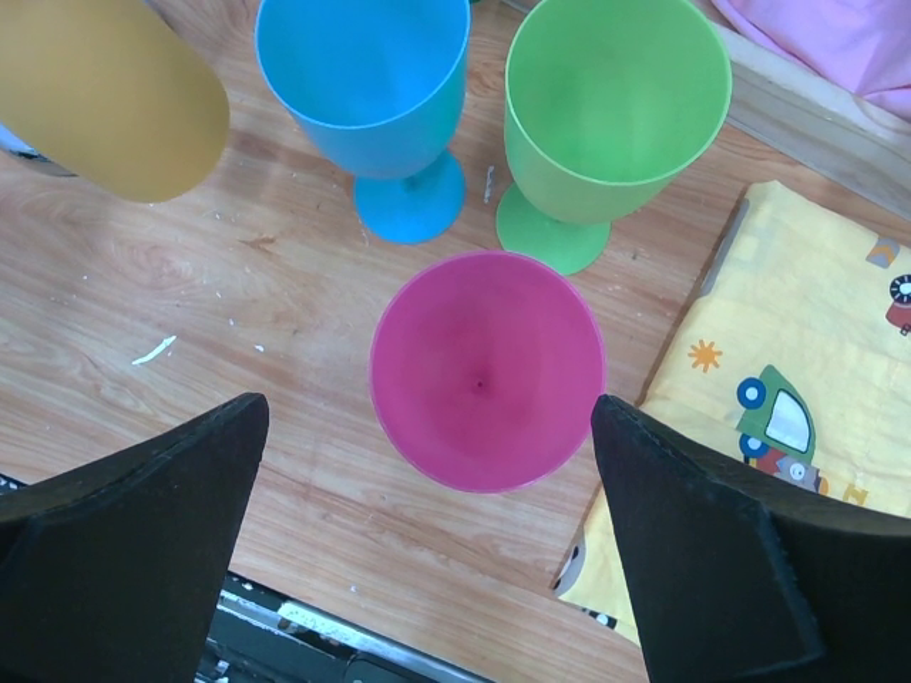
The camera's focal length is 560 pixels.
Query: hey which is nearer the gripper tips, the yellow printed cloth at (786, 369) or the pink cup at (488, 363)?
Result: the pink cup
